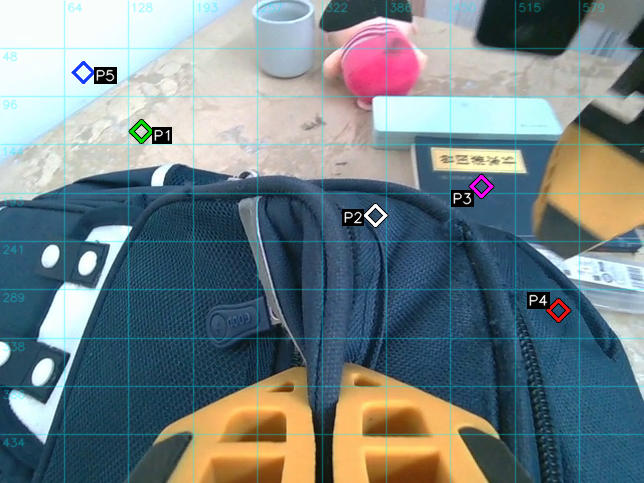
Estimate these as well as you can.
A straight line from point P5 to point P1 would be 0.162 meters long.
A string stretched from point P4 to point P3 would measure 0.286 meters.
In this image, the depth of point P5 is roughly 0.520 meters.
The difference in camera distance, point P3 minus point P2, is 0.259 meters.
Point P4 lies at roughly 0.113 meters from the camera.
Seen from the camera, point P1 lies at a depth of 0.452 meters.
